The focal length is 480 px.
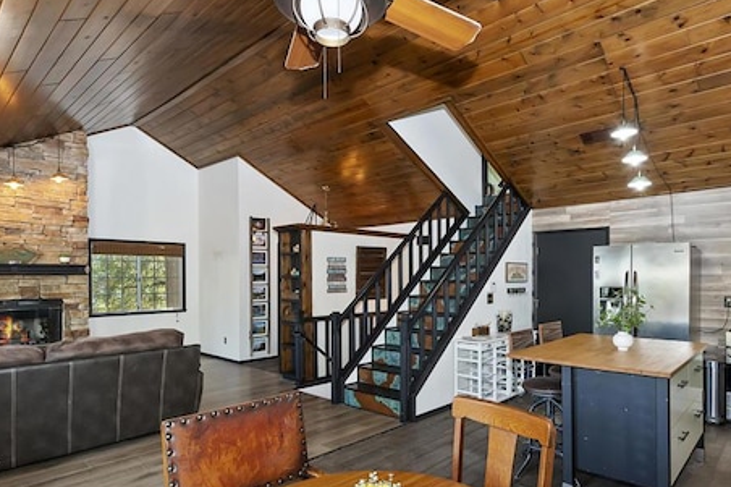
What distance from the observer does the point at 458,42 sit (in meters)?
2.56

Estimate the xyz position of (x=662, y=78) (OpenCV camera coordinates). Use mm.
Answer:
(2413, -1327, 3781)

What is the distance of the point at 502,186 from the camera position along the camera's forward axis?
6270 millimetres

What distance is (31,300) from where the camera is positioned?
7135 mm

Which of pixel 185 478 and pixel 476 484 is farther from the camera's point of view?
pixel 476 484

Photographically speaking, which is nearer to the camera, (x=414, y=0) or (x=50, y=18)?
(x=414, y=0)

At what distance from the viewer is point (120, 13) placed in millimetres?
3703

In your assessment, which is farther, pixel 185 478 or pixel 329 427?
pixel 329 427

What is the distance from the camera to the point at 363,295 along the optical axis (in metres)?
5.95

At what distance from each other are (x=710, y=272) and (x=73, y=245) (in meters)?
8.57

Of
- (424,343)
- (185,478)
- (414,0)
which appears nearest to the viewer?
(185,478)

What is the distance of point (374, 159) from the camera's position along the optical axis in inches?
273

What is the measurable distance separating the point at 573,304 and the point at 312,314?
391cm

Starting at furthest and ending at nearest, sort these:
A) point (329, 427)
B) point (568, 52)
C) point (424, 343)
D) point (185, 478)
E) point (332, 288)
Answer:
point (332, 288) → point (424, 343) → point (329, 427) → point (568, 52) → point (185, 478)

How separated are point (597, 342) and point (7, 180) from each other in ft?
25.7

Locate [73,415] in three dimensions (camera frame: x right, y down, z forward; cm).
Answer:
(-227, 136, 387)

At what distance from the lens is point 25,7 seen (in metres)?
3.05

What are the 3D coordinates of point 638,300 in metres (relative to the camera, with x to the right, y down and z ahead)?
(2.46, 0.51, 4.06)

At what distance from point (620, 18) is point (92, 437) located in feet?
16.9

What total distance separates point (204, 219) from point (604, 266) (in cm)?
683

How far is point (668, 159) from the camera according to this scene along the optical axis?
4709mm

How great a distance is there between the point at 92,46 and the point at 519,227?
4913mm

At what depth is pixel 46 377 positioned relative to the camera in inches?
147
